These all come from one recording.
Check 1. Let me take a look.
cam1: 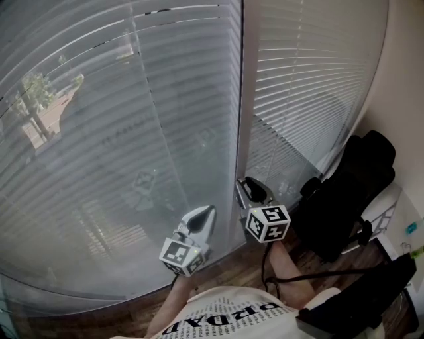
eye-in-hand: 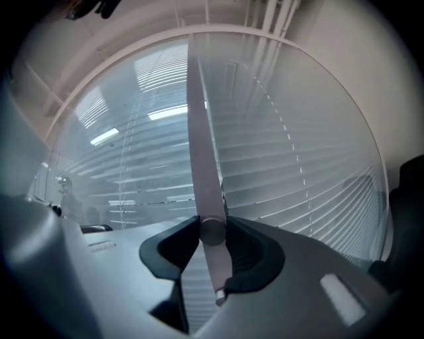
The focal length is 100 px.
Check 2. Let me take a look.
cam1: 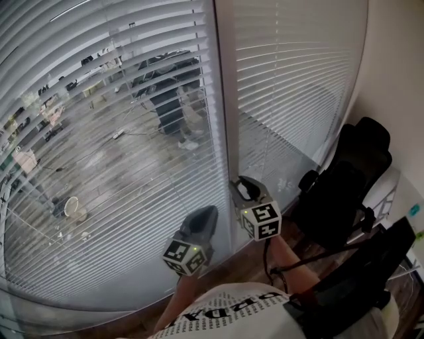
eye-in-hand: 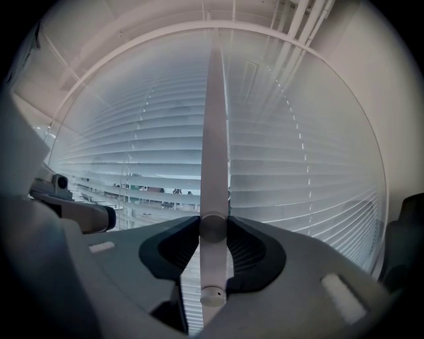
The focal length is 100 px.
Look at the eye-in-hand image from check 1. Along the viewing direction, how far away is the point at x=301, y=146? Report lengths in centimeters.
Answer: 16.2 cm
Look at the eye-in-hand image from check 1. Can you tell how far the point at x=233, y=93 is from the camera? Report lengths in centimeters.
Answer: 19.9 cm
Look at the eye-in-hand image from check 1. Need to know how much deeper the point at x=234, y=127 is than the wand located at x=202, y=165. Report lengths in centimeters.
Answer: 5.8 cm
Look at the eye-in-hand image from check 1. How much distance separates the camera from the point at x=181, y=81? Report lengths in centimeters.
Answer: 22.2 cm
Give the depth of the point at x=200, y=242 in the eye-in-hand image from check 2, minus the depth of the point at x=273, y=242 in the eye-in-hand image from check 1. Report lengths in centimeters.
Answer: 4.4 cm
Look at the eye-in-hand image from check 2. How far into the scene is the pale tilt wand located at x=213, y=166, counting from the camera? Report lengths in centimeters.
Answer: 10.8 cm
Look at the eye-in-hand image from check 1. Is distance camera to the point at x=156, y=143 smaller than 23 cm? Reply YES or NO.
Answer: YES
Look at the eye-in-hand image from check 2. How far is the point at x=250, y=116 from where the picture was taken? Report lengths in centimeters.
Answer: 17.5 cm
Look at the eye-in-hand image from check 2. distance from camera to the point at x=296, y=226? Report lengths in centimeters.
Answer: 13.1 cm
